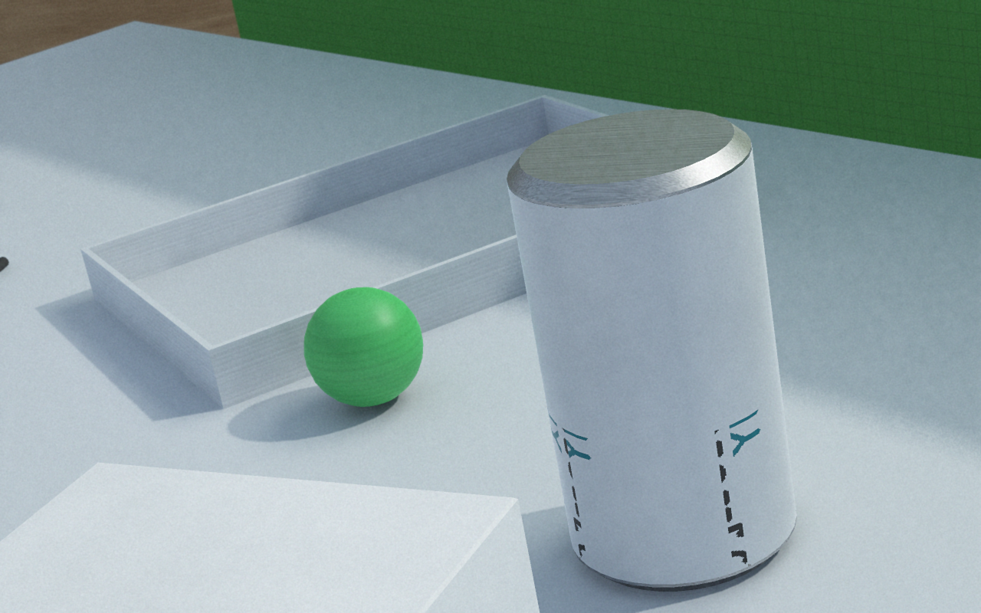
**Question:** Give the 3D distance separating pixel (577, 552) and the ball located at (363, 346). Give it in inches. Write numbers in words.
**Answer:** five inches

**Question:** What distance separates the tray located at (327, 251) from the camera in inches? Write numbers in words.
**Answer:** thirty-one inches

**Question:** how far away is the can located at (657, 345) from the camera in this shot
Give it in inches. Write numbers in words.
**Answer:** eighteen inches

